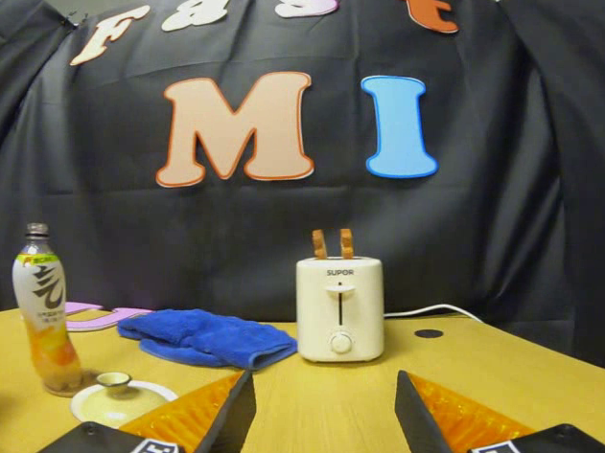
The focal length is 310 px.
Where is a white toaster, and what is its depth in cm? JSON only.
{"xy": [339, 283], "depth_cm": 41.0}
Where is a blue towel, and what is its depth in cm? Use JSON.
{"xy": [195, 338], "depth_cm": 44.0}
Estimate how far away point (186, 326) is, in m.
0.477
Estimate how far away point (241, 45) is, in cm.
65.0
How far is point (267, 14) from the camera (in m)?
0.660
